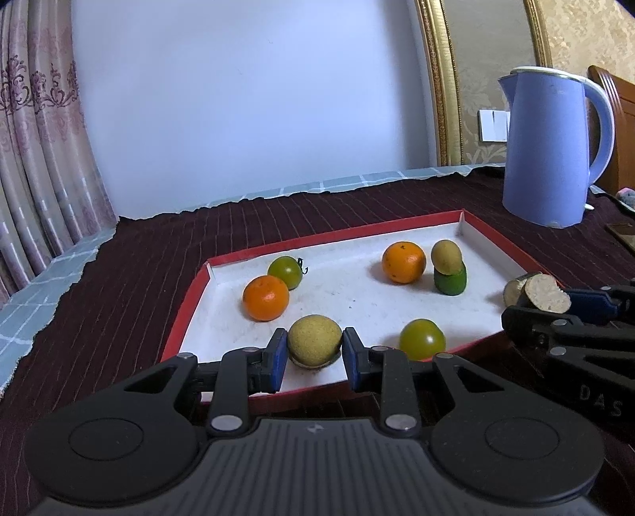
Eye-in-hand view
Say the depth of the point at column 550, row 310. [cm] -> Approximately 12.2 centimeters.
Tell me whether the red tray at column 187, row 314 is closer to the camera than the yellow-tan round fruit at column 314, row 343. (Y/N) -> N
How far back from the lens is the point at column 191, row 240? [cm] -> Somewhere near 47.5 centimeters.
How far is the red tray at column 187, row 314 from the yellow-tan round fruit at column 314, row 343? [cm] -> approx 16.5 centimeters
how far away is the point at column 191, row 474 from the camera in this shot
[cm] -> Its depth is about 4.2 centimeters.
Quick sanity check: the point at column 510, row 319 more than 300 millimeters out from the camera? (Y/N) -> N
